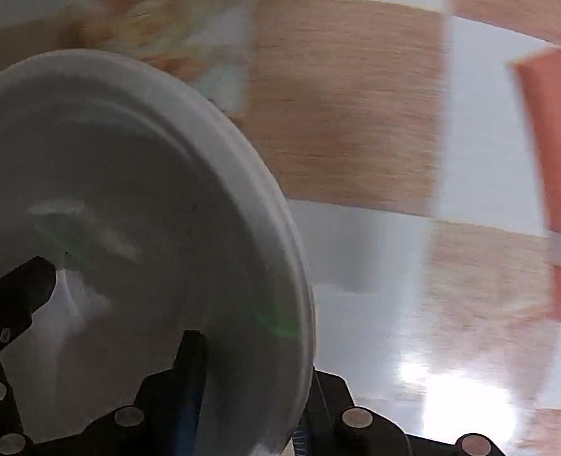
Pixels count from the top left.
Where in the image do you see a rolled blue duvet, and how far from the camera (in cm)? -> This image doesn't seem to have a rolled blue duvet in it.
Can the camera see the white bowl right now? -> yes
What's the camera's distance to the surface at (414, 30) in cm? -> 16 centimetres
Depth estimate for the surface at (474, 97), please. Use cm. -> 16 centimetres
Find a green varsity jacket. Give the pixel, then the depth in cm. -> I can't tell, because I don't see any green varsity jacket.
